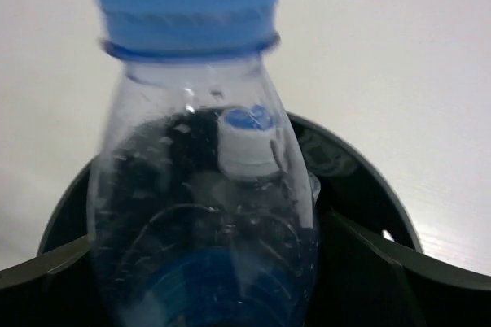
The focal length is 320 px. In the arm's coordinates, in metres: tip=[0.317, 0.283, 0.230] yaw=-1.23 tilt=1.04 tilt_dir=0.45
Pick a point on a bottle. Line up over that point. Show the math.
Bottle: at (206, 95)
Where the gripper would land: (268, 224)
Error right in the picture ≈ -0.078 m
Error up in the picture ≈ 0.169 m
Picture right, in the arm's axes = (cos(yaw), sin(yaw)) = (cos(-1.23), sin(-1.23)) = (0.334, -0.942)
Picture up, in the arm's axes = (-sin(yaw), cos(yaw)) = (0.942, 0.334)
Move = error right × picture right + error up × picture up = -0.078 × (0.334, -0.942) + 0.169 × (0.942, 0.334) = (0.133, 0.130) m
Goal = tip + move = (0.317, 0.283) + (0.133, 0.130) = (0.450, 0.413) m
Length of the move = √(0.133² + 0.130²) = 0.186 m
Lined up before moving (within 0.02 m)? 0.186 ≥ 0.02, so no
